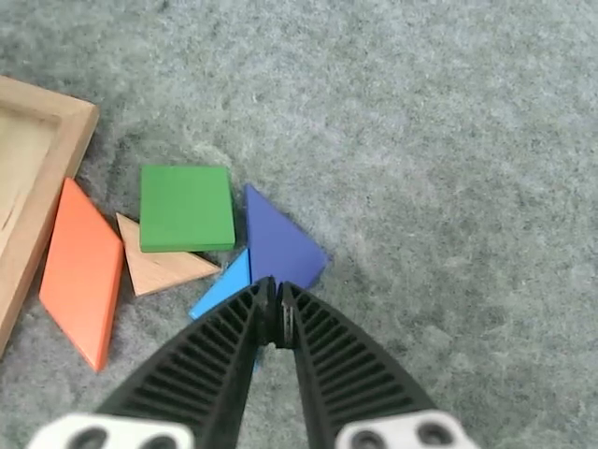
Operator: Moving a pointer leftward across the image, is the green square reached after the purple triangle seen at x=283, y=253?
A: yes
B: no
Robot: A
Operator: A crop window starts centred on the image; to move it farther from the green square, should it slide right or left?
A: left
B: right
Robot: B
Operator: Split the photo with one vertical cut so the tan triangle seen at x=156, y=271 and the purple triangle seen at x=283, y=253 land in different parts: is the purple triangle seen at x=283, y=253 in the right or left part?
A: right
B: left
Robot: A
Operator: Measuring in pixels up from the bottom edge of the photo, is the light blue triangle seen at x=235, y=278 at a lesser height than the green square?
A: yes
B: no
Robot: A
